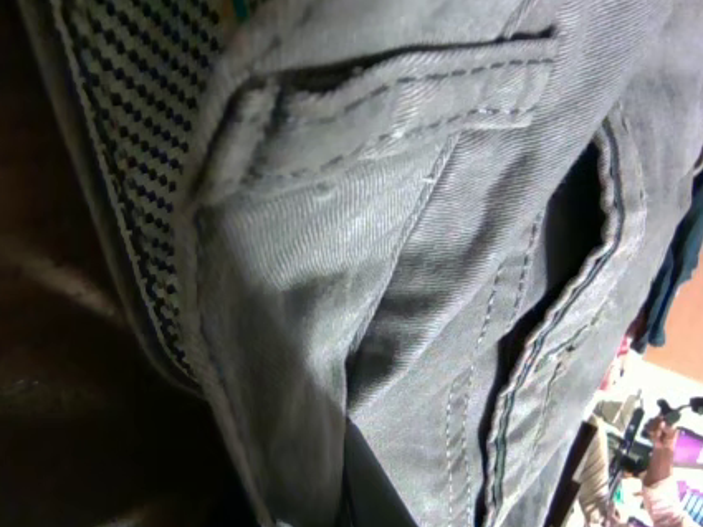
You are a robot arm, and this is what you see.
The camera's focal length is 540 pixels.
[request] Judging from the image, how far is the spot at pixel (295, 508) from the spot at pixel (204, 126) in cm? Leave out the unit.
[reply] 5.1
[request] Estimate depth: the spot at pixel (129, 322). Report lengths in cm. Leave out the unit.
[reply] 6.8
[request] Tell me the distance from the camera to the spot at pixel (204, 126). Report lengths in cm. Leave out the unit.
[reply] 6.1
[request] distance from the spot at pixel (174, 132) to the spot at pixel (204, 27) in cm? Leave out the unit.
[reply] 1.2
